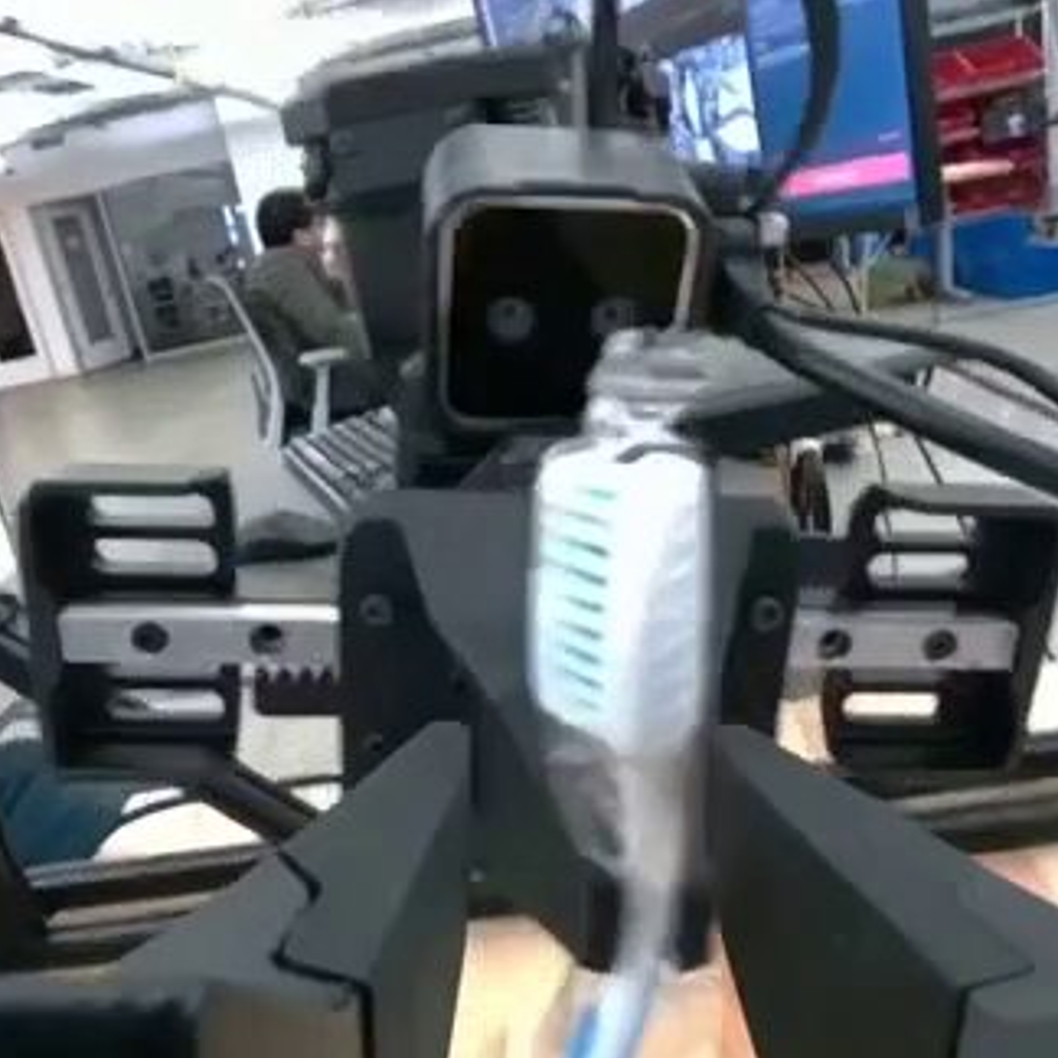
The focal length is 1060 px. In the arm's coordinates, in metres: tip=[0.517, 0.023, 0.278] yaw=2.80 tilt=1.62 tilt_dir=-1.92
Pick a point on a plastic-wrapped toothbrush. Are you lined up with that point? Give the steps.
Plastic-wrapped toothbrush: pixel (622, 543)
Going straight down, the gripper lands at: (613, 902)
Gap right in the image ≈ 0.008 m
Gap up in the image ≈ 0.012 m
Image right, in the arm's axes = (cos(yaw), sin(yaw)) = (cos(2.80), sin(2.80)) = (-0.942, 0.335)
Image up, in the arm's axes = (-sin(yaw), cos(yaw)) = (-0.335, -0.942)
Move = gap right * image right + gap up * image up = 0.008 * (-0.942, 0.335) + 0.012 * (-0.335, -0.942) = (-0.012, -0.009) m
Target = tip + move = (0.517, 0.023) + (-0.012, -0.009) = (0.505, 0.014) m
Distance to move = sqrt((-0.012)^2 + (-0.009)^2) = 0.015 m
Lined up (within 0.02 m)? 0.015 < 0.02, so yes
